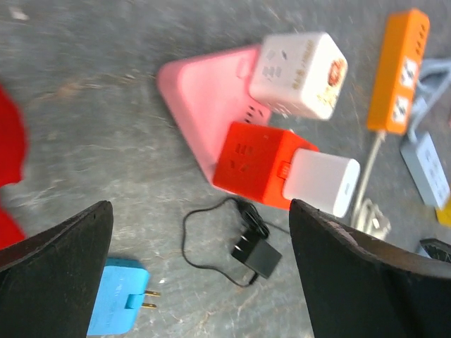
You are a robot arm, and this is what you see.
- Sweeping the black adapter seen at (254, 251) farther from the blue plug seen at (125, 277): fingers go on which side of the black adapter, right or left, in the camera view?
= left
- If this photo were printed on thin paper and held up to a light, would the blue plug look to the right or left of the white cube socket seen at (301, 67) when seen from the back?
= right
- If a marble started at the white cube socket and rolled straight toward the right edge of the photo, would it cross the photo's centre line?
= no
